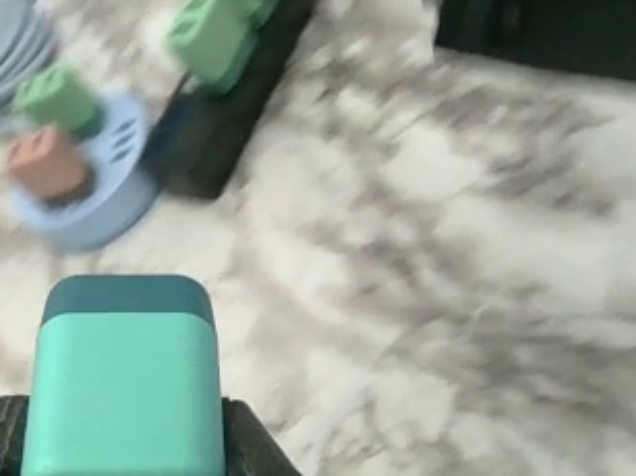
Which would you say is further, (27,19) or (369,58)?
(27,19)

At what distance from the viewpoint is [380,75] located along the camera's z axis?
54.0 cm

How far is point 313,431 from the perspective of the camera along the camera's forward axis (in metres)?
0.428

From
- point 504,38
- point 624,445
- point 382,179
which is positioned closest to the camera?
point 504,38

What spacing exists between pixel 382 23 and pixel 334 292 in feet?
0.614

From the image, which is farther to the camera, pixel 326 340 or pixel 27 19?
pixel 27 19

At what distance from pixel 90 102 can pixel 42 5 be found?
0.798 ft

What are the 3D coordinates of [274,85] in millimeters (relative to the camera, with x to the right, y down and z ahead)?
(-29, -95, 574)

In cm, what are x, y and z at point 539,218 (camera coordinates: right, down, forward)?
(10.0, -0.8, 44.4)

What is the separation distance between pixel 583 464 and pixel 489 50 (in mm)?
225

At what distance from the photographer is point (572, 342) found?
1.321 ft

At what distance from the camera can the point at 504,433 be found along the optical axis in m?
0.391

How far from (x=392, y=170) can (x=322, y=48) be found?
0.393 feet

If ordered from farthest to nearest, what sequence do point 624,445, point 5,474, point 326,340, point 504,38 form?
1. point 326,340
2. point 624,445
3. point 504,38
4. point 5,474

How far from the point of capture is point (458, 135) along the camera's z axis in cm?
49.1

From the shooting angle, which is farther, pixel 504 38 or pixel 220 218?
pixel 220 218

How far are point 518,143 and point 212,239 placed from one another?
0.174 m

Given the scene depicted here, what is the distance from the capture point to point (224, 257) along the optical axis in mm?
513

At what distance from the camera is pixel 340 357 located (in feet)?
1.461

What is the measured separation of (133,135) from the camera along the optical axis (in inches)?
22.15

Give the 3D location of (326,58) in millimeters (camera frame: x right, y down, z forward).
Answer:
(2, -109, 569)

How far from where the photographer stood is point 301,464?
0.420 m

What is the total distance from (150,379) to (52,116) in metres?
0.475
